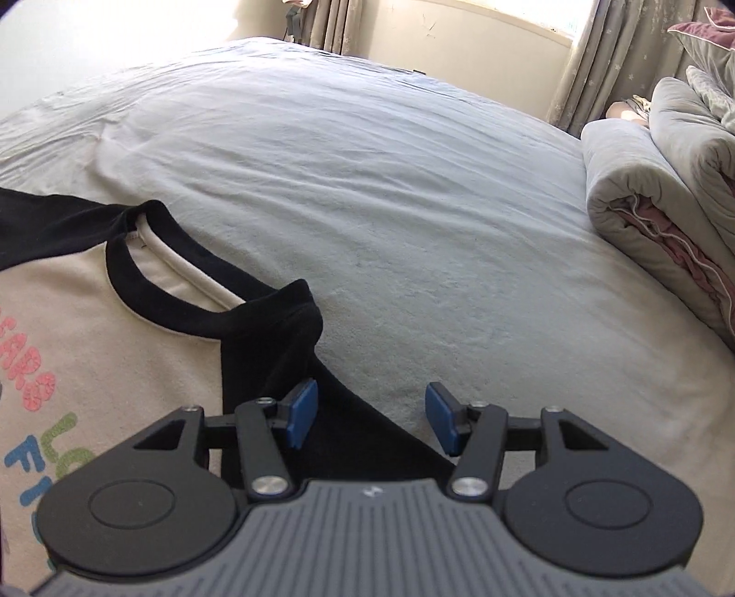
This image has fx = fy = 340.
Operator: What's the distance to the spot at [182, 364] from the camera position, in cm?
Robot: Approx. 14.9 cm
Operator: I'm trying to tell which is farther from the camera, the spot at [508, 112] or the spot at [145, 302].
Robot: The spot at [508, 112]
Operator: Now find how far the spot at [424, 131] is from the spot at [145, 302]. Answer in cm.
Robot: Approx. 45.6 cm
